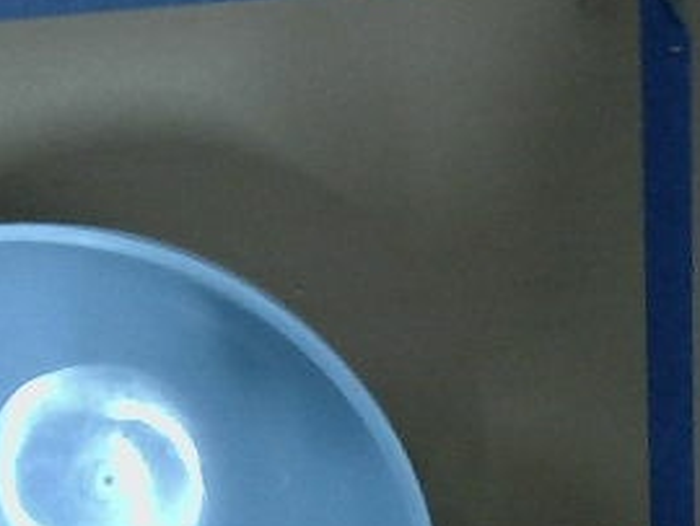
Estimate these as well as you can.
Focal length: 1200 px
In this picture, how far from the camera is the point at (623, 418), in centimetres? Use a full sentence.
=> The estimated depth of the point at (623, 418) from the camera is 25.4 cm.
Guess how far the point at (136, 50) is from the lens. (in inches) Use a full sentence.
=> In camera coordinates, the point at (136, 50) has a depth of 9.3 in.
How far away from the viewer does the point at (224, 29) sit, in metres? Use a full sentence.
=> Relative to the camera, the point at (224, 29) sits at a depth of 0.234 m.
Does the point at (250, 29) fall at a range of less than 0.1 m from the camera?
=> No
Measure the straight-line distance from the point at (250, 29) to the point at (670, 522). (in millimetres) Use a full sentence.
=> The distance of the point at (250, 29) from the point at (670, 522) is about 138 mm.
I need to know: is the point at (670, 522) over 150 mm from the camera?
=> Yes
